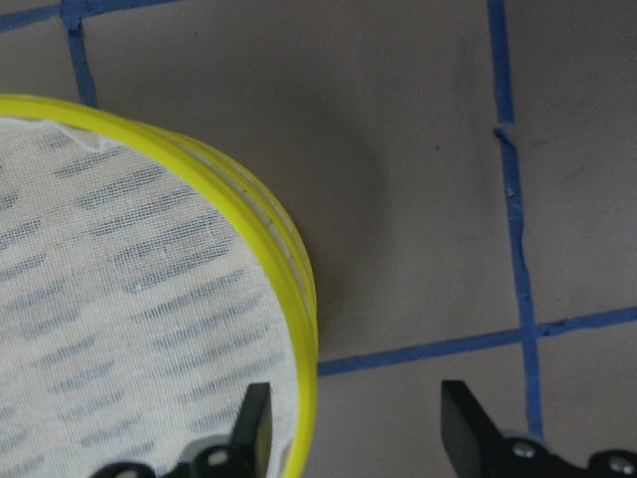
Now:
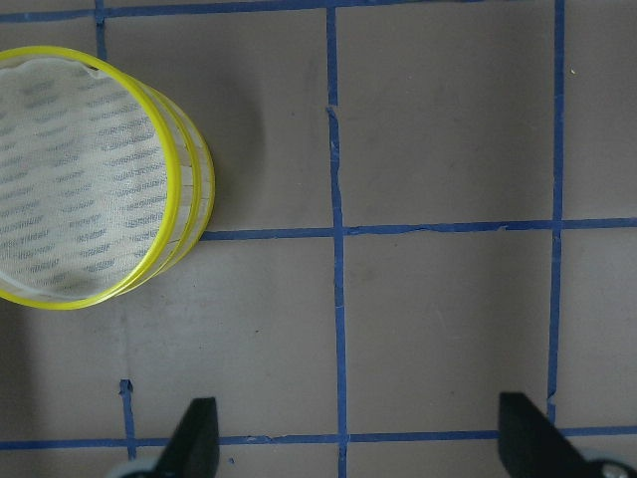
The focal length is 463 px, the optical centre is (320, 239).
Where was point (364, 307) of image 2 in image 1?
[577, 444]
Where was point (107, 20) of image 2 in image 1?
[87, 22]
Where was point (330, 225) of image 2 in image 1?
[515, 325]
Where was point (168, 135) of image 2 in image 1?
[285, 268]
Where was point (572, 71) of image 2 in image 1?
out of view
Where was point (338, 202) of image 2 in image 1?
[526, 286]
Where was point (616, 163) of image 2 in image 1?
out of view
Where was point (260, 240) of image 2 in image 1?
[399, 365]
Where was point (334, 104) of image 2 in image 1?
[508, 120]
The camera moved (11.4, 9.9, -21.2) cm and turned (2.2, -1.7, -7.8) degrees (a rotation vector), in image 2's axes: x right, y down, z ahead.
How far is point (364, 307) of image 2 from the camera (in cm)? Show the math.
In image 1: (577, 444)
Lens distortion: small
Corrected for the turn = (577, 444) rotated by (-2.2, 1.7, 7.8) degrees = (568, 505)
Parallax in x = 568 − 364 = 204 px
Pixels from centre = 568 − 320 = 248 px
Depth = (focal length × move right − pixels from centre × move ahead) / parallax = (463 × 11.4 − 248 × (-21.2)) / 204 = (5278.2 − (-5257.6)) / 204 = 10535.8 / 204 = 51.6 cm
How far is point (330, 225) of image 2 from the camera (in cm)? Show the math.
In image 1: (515, 325)
Lens distortion: small
Corrected for the turn = (515, 325) rotated by (-2.2, 1.7, 7.8) degrees = (518, 372)
Parallax in x = 518 − 330 = 188 px
Pixels from centre = 518 − 320 = 198 px
Depth = (focal length × move right − pixels from centre × move ahead) / parallax = (463 × 11.4 − 198 × (-21.2)) / 188 = (5278.2 − (-4197.6)) / 188 = 9475.8 / 188 = 50.4 cm
